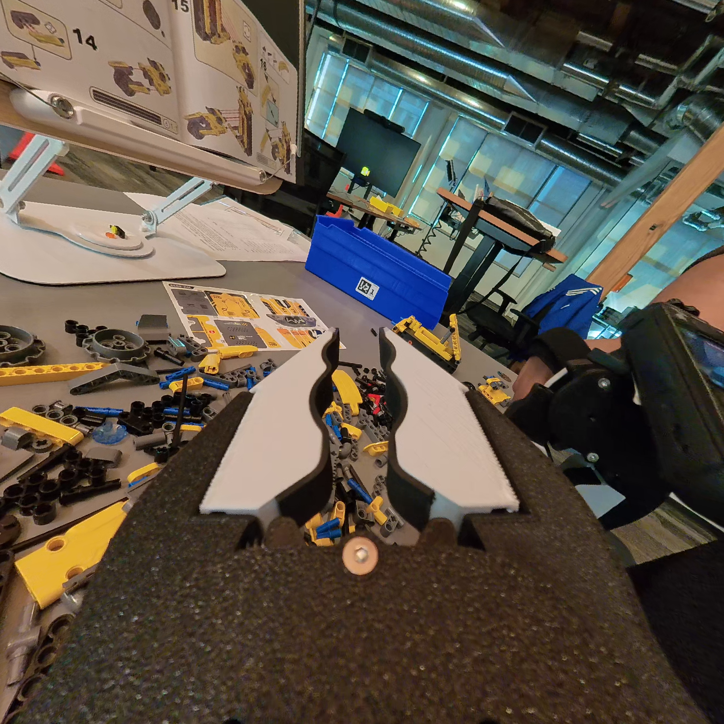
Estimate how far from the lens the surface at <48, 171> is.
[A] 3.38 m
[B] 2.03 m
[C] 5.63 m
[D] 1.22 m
[B] 2.03 m
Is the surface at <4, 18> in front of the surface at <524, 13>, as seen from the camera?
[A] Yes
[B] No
[A] Yes
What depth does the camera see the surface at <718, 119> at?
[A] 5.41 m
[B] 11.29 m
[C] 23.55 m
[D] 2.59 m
[D] 2.59 m
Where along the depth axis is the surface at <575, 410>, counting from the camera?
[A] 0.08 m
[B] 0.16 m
[B] 0.16 m
